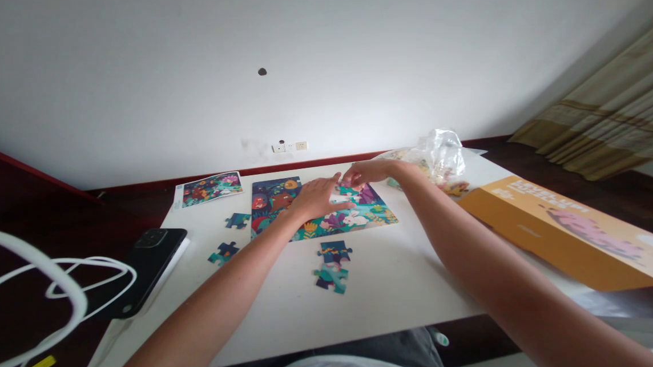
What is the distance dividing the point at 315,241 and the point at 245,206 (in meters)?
0.205

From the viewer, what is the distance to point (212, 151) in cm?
181.3

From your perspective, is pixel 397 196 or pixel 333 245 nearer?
pixel 333 245

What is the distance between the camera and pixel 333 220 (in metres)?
0.394

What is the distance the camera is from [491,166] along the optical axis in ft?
1.737

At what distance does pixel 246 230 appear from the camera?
1.218 ft

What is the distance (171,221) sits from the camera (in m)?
0.386

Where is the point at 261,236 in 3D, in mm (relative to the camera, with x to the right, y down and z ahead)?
(-116, 124, 306)

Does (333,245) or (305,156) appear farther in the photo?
(305,156)

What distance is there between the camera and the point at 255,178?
0.499m

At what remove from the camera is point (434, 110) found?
1.363 meters

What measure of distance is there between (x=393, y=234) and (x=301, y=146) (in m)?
1.125

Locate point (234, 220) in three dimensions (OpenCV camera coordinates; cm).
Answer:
(-21.2, 11.3, 38.7)

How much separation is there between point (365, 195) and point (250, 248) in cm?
29.5

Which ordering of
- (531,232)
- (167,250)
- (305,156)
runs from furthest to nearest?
(305,156) > (531,232) > (167,250)

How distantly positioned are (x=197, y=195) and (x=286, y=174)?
253 mm

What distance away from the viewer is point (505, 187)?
40.5 centimetres

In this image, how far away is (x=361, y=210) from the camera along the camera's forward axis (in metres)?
0.413

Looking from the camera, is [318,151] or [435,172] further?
[318,151]

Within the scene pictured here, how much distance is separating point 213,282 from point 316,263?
6.44 inches

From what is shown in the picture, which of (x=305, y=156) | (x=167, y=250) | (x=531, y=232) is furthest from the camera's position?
(x=305, y=156)

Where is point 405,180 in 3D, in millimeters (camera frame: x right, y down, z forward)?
(133, -7, 322)

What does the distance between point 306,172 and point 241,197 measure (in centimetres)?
20.1
